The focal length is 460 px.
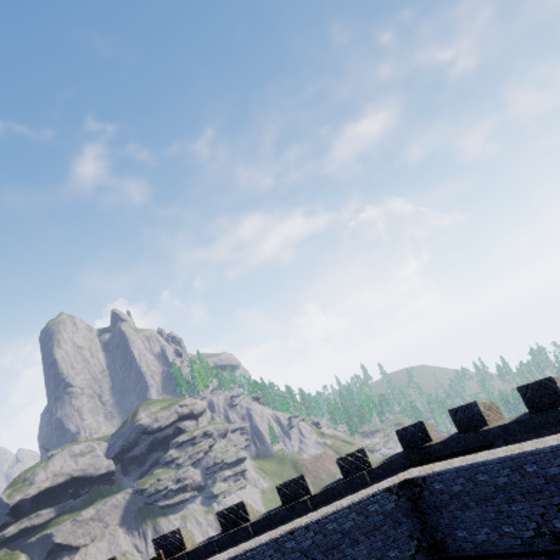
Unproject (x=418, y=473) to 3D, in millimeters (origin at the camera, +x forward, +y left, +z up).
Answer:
(14857, -4606, -6487)

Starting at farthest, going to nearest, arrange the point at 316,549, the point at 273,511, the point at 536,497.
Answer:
1. the point at 273,511
2. the point at 316,549
3. the point at 536,497

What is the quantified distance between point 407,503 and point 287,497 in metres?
6.20

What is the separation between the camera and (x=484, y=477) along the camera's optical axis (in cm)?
1303

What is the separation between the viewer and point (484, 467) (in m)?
13.0

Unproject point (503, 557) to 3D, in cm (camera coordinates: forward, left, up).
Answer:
(1297, -656, -822)

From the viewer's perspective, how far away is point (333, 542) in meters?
14.7

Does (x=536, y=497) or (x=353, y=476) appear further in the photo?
(x=353, y=476)

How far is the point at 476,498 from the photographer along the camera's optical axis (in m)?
13.3

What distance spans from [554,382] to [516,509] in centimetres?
496

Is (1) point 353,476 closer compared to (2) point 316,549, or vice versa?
(2) point 316,549

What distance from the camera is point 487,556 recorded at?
13205 mm

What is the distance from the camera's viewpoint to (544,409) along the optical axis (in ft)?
51.4

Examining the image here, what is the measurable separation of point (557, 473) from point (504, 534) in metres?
2.68

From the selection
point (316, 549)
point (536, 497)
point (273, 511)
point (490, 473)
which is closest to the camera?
point (536, 497)

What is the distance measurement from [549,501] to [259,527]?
11561mm

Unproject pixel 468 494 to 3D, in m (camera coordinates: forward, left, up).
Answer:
(13.42, -5.69, -6.53)

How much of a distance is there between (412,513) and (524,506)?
3.71 meters

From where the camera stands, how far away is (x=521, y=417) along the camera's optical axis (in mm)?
16250

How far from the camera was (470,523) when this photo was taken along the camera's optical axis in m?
13.5

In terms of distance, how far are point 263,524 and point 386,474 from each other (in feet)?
18.4

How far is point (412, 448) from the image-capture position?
19281mm
